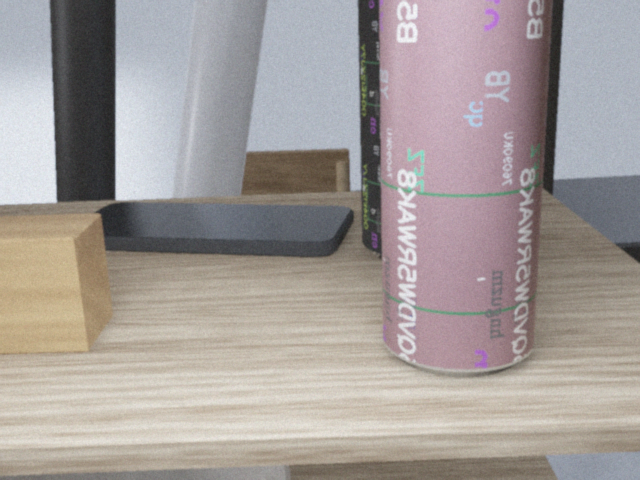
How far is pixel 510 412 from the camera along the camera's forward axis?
0.230m

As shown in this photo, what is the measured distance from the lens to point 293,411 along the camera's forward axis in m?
0.235

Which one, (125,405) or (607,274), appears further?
(607,274)

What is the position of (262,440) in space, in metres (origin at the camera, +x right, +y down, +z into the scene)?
(-0.017, 0.058, 0.220)

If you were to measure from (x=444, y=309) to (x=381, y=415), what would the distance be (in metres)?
0.039

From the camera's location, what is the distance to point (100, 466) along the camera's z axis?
0.729 feet

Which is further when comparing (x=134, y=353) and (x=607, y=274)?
(x=607, y=274)

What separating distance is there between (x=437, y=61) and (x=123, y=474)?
1.242 ft

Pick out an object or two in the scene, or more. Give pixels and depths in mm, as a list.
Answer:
- phone [225,228]: 404 mm

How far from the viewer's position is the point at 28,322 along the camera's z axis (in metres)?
0.277

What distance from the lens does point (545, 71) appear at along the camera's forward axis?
0.759 feet

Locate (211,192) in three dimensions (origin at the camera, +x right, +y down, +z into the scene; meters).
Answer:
(-0.094, -0.041, 0.656)

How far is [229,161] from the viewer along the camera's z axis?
654 millimetres

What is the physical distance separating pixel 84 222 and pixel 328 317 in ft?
0.332

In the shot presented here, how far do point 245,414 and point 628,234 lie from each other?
4049mm

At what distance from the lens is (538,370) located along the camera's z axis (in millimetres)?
255

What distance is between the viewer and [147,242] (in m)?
0.392
